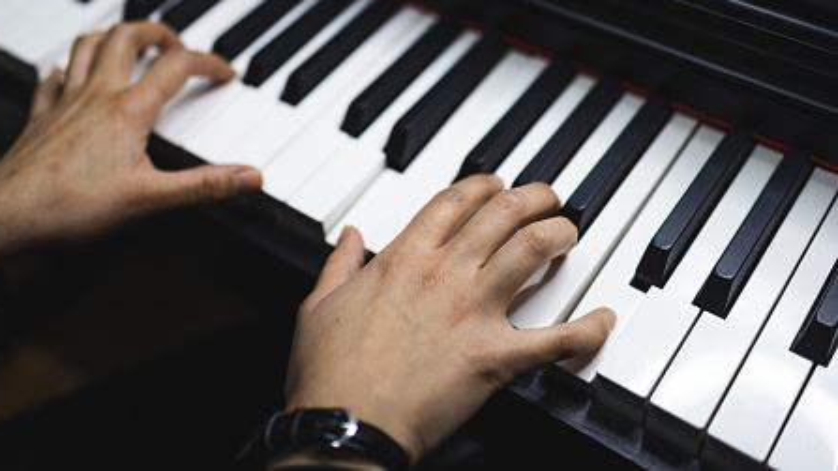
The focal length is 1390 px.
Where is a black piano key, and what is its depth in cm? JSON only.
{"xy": [754, 235], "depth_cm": 63.1}
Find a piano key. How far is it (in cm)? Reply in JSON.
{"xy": [675, 301], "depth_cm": 61.8}
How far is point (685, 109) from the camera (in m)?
0.697
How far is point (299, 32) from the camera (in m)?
0.753
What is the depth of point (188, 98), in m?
0.732
